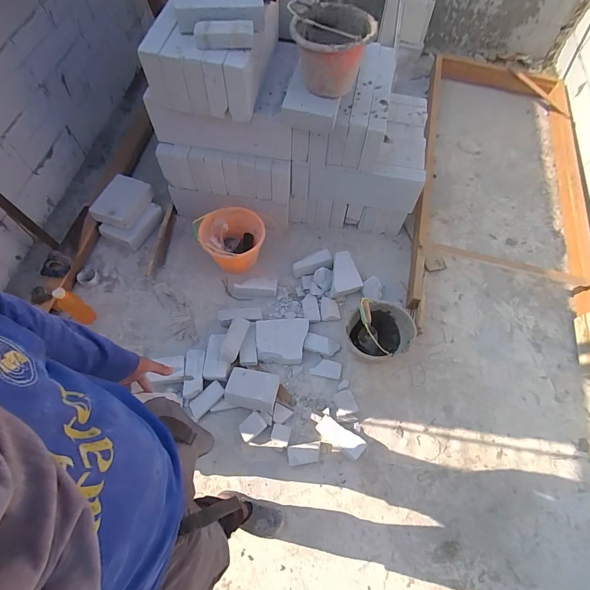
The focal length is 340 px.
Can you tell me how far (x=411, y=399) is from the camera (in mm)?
1412

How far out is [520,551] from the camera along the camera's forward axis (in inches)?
45.06

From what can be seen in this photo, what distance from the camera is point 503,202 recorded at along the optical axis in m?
1.902

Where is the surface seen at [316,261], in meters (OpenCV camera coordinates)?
(0.101, -0.154, 1.659)

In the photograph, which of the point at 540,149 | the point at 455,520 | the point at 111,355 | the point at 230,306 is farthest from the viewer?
the point at 540,149

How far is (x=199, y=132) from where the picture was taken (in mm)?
1399

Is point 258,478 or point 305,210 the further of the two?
point 305,210

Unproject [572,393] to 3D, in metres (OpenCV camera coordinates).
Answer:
(1.176, 0.421, 1.395)

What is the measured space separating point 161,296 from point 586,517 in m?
1.929

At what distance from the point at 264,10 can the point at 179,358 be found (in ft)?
4.235

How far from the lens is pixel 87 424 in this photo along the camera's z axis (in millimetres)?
319

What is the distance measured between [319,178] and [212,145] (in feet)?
1.541

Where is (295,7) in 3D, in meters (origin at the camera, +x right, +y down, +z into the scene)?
(0.004, -0.889, 1.143)

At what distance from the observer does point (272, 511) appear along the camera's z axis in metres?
1.165

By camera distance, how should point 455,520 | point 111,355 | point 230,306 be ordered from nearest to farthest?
point 111,355 → point 455,520 → point 230,306

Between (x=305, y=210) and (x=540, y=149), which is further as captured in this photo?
(x=540, y=149)

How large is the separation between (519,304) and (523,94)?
59.09 inches

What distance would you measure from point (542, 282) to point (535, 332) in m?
0.252

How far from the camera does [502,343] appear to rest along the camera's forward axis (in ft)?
5.089

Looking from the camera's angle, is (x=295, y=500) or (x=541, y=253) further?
(x=541, y=253)

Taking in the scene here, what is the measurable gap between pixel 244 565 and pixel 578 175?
2.498m

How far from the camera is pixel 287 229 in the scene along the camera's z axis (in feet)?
5.901

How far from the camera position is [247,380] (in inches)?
54.42
